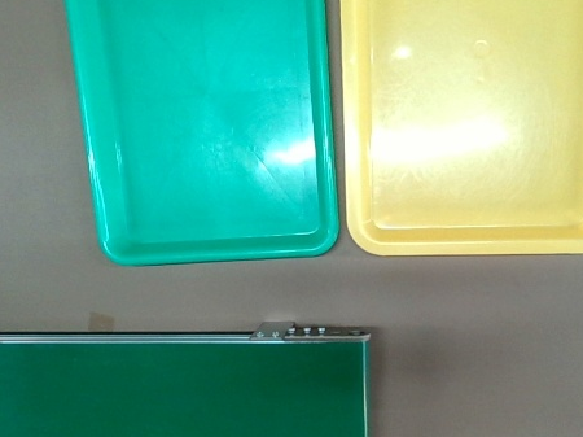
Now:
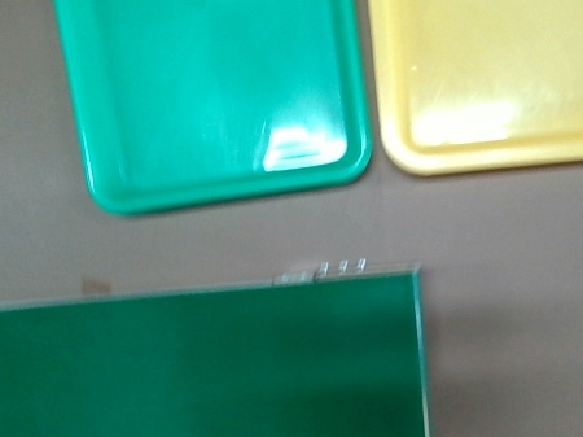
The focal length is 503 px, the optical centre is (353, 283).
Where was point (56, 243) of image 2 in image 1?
[68, 281]
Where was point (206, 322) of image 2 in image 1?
[194, 367]
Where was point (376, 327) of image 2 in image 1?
[330, 381]
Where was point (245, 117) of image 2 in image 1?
[235, 192]
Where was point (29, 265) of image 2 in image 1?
[44, 297]
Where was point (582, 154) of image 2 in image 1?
[507, 251]
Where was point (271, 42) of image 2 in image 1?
[261, 131]
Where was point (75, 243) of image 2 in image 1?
[85, 283]
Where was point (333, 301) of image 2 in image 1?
[297, 359]
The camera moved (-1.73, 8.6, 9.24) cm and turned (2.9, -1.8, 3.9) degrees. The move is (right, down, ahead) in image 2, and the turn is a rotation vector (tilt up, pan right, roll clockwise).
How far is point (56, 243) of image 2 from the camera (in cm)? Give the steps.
In image 1: (68, 281)
Lens distortion: small
Corrected for the turn = (68, 281) rotated by (-2.9, 1.8, -3.9) degrees = (89, 325)
Parallax in y = 325 − 243 = 82 px
Pixels from centre = 325 − 283 = 42 px
Depth = (focal length × move down − pixels from centre × move ahead) / parallax = (503 × 8.6 − 42 × 9.24) / 82 = (4325.8 − 388.08) / 82 = 3937.72 / 82 = 48.0 cm
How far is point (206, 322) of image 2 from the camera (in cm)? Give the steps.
In image 1: (194, 367)
Lens distortion: small
Corrected for the turn = (194, 367) rotated by (-2.9, 1.8, -3.9) degrees = (217, 403)
Parallax in y = 403 − 322 = 81 px
Pixels from centre = 403 − 283 = 120 px
Depth = (focal length × move down − pixels from centre × move ahead) / parallax = (503 × 8.6 − 120 × 9.24) / 81 = (4325.8 − 1108.8) / 81 = 3217 / 81 = 39.7 cm
